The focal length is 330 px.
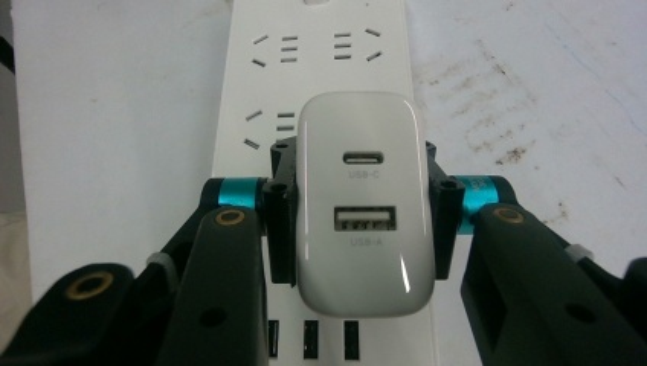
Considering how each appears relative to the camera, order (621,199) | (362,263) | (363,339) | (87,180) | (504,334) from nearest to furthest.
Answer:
1. (504,334)
2. (362,263)
3. (363,339)
4. (621,199)
5. (87,180)

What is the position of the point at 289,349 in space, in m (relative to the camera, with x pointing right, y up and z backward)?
(-0.012, -0.058, -0.114)

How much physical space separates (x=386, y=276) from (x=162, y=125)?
15.7cm

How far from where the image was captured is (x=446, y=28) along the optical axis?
0.189 m

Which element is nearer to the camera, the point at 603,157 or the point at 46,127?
the point at 603,157

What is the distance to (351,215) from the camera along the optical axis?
8.6 centimetres

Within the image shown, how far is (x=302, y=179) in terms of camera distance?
9.0 centimetres

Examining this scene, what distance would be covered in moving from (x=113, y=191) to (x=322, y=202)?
0.141 meters

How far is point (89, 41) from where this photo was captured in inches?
8.35

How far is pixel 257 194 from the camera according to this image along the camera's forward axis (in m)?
0.090

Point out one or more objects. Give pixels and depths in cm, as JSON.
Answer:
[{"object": "strip", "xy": [305, 69], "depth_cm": 15.3}, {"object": "white USB charger", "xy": [362, 203], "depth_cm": 8.7}]

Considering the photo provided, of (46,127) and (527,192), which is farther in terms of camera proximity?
(46,127)

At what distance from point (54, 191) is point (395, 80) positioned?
188 mm

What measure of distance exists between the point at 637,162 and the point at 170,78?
246 mm

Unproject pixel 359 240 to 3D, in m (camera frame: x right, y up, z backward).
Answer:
(0.009, -0.015, -0.085)

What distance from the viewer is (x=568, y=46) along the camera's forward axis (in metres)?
0.178

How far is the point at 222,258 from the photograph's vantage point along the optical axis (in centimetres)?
6.3

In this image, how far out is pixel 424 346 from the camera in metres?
0.110
